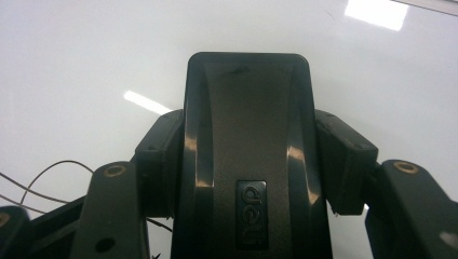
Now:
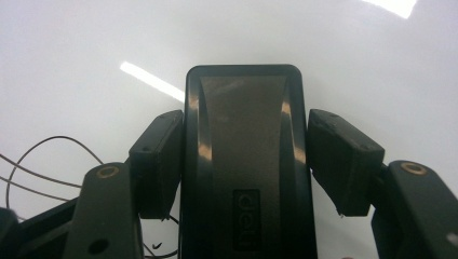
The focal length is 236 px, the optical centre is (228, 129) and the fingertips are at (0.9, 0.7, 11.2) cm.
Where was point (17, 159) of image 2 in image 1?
[28, 183]
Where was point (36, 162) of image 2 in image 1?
[45, 186]
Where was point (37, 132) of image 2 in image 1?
[46, 158]
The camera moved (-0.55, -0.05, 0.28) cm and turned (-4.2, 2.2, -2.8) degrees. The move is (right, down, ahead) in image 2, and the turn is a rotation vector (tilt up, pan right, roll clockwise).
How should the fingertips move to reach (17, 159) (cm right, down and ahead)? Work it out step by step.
Same point in image 1: (28, 183)
Lens distortion: small
Corrected for the turn = (28, 183) rotated by (4.2, -2.2, 2.8) degrees = (13, 156)
Shift in x = 13 - 17 = -4 px, too small to triangulate
Depth ≈ 12.9 cm
Right of the camera ≈ -11.7 cm
Down from the camera ≈ 1.7 cm
From the fingertips = (right, down, depth) - fingertips = (-11.7, 1.7, 12.9) - (0.9, 0.7, 11.2) = (-12.6, 1.0, 1.7) cm
Between the fingers? no
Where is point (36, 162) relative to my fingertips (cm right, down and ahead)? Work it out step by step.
Same point in image 1: (45, 186)
Lens distortion: small
Corrected for the turn = (45, 186) rotated by (4.2, -2.2, 2.8) degrees = (30, 160)
Shift in x = 30 - 36 = -6 px, too small to triangulate
Depth ≈ 12.8 cm
Right of the camera ≈ -10.6 cm
Down from the camera ≈ 1.8 cm
From the fingertips = (right, down, depth) - fingertips = (-10.6, 1.8, 12.8) - (0.9, 0.7, 11.2) = (-11.5, 1.1, 1.6) cm
Between the fingers? no
